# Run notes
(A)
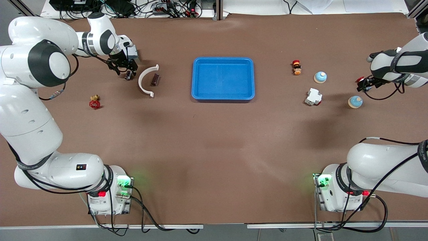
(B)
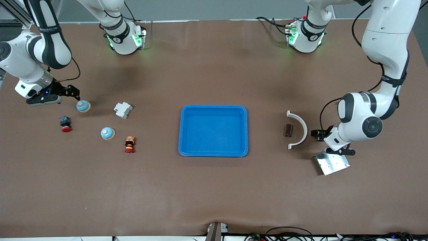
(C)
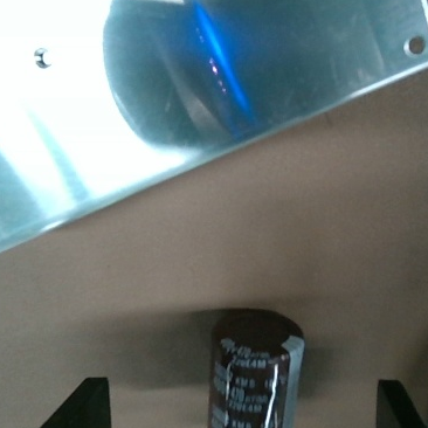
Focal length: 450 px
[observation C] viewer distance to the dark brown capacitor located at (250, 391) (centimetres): 13.8
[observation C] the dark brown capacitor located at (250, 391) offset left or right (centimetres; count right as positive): 0.4
